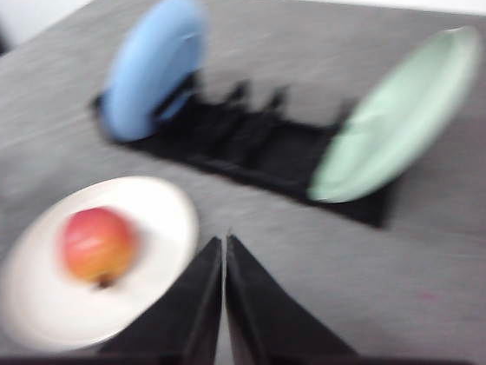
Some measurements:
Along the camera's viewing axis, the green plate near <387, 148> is 30.7 cm out.
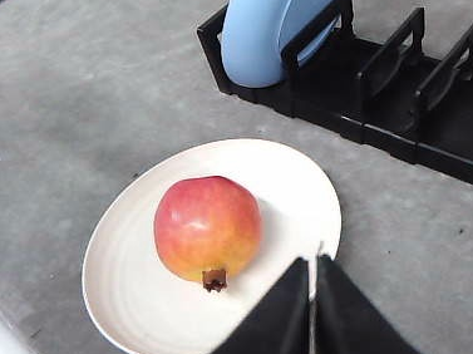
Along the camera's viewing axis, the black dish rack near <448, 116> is 49.9 cm out.
